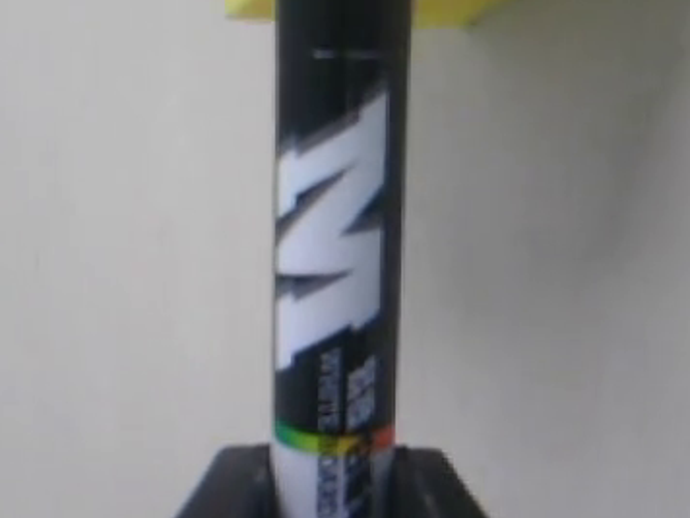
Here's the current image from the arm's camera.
As seen in the photo, which lies farther from the camera: the point at <229, 210> or the marker at <334, 229>?
Options: the point at <229, 210> | the marker at <334, 229>
the point at <229, 210>
As seen in the photo, which lies farther from the camera: the point at <520, 28> or the point at <14, 249>?
Options: the point at <14, 249> | the point at <520, 28>
the point at <14, 249>
What's the depth to the point at <570, 82>?
Options: 17.4 cm | 12.4 cm | 24.4 cm | 8.8 cm
17.4 cm
What's the spatial distance between the marker at <334, 229> and the point at <229, 210>?
Options: 30.3 cm | 15.8 cm
15.8 cm
